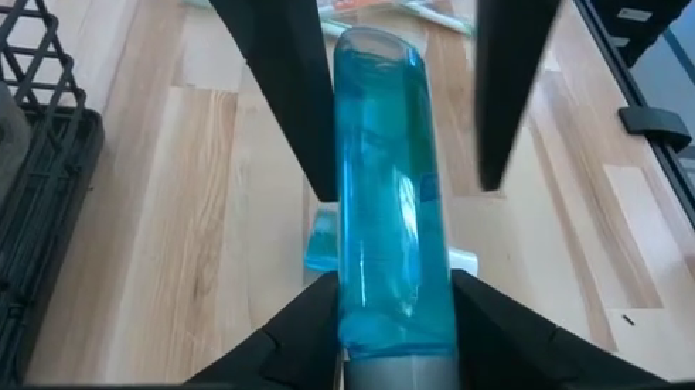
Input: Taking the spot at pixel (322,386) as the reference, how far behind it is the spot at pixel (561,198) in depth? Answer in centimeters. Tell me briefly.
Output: Around 23.7 cm, I think.
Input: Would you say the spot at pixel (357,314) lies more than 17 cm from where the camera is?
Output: No
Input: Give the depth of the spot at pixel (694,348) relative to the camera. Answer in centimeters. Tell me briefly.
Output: Around 26.1 cm.
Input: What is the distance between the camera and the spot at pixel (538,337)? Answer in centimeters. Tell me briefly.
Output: Looks like 7.0 cm.
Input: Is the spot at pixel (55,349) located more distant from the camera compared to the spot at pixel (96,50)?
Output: No
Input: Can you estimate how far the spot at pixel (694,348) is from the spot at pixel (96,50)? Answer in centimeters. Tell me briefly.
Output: Straight line: 41.7 cm.
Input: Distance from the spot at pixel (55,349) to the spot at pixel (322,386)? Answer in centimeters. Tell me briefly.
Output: Approximately 18.5 cm.
